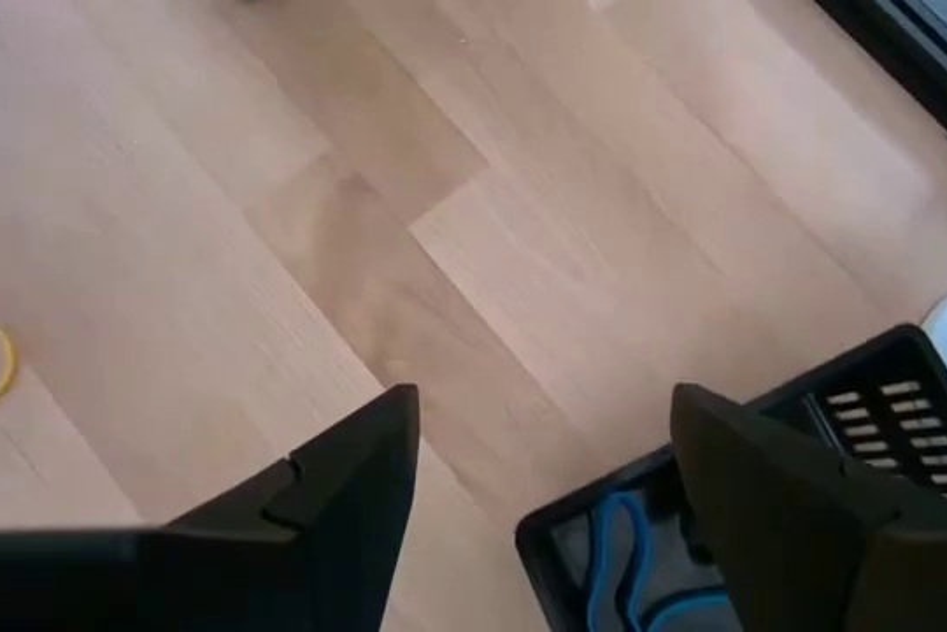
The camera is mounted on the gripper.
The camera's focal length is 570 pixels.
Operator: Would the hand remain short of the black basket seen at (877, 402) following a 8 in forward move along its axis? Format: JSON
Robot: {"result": false}
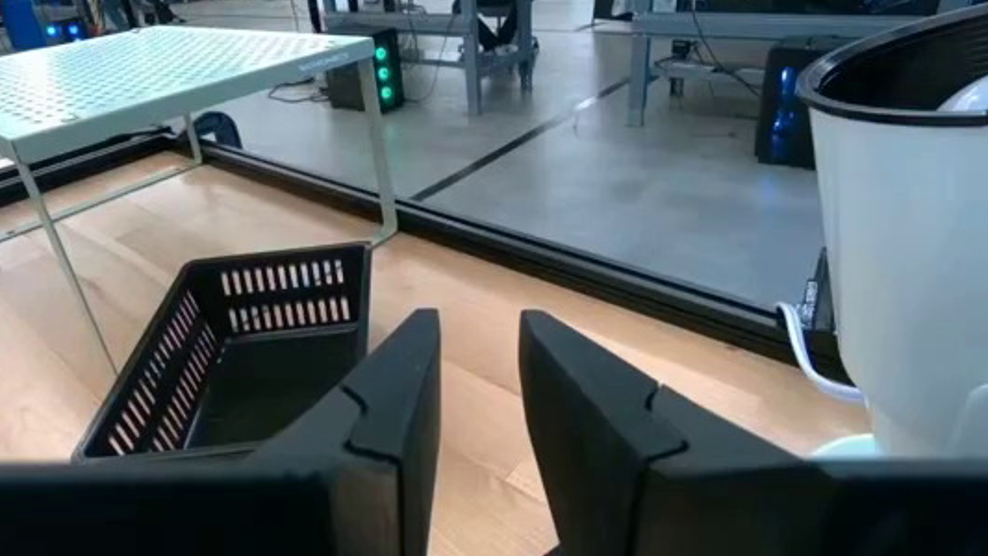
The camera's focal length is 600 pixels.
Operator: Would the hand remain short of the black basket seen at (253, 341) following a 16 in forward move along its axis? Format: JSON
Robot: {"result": false}
